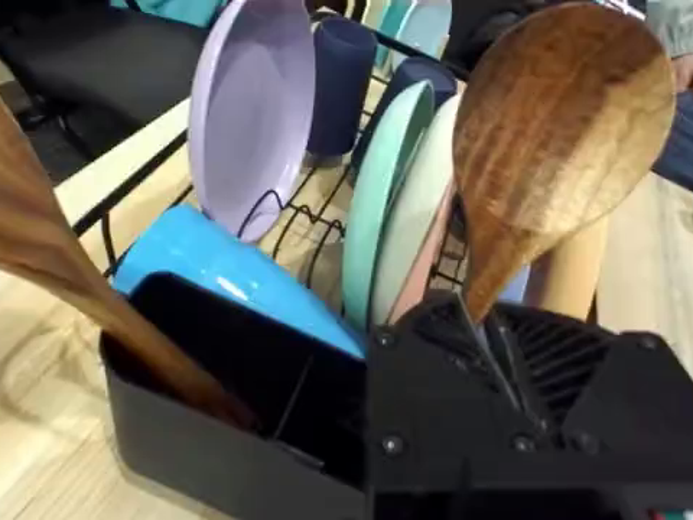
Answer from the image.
Say the depth of the brown wooden spoon at (555, 137). I need it in inches. 7.5
Depth reading at pixel (566, 218) in inches? 7.6
Checking: how far is pixel (259, 475) from my camera right now in inches? 8.0
